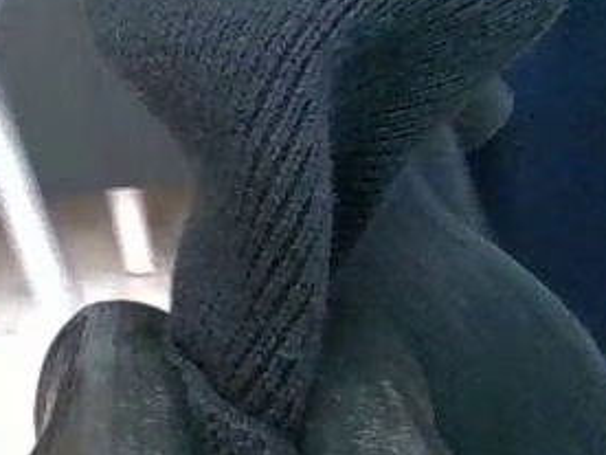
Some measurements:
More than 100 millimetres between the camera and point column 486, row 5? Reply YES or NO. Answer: NO
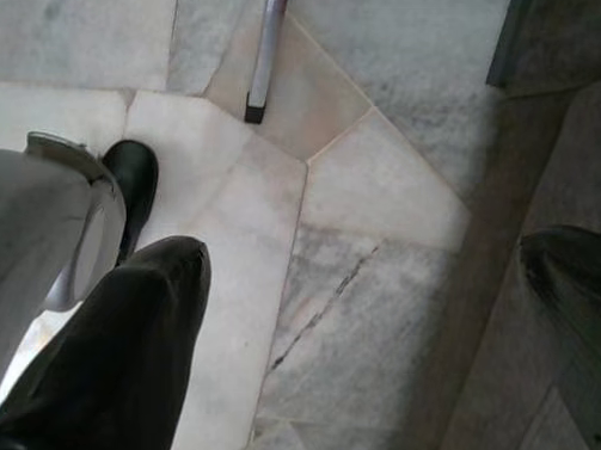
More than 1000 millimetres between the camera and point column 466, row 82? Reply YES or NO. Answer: NO
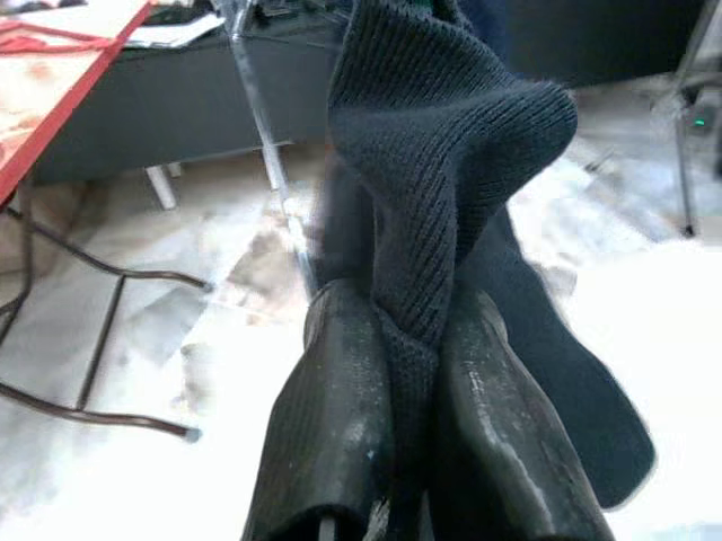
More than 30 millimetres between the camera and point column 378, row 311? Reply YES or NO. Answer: YES
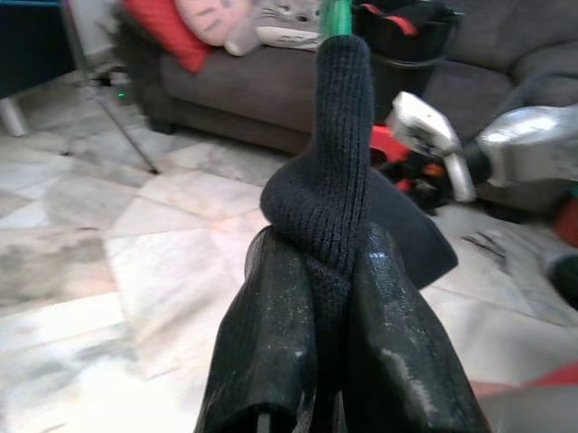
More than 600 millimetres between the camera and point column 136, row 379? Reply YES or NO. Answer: YES
